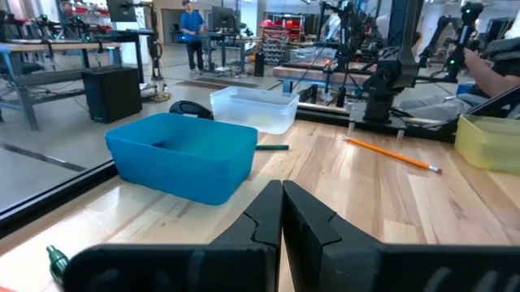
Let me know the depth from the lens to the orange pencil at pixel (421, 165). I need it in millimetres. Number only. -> 457
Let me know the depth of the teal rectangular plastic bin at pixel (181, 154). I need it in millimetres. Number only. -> 307
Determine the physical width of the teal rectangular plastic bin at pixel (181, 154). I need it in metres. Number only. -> 0.195
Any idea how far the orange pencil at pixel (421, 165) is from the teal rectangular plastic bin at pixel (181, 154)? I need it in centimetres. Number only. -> 40.2
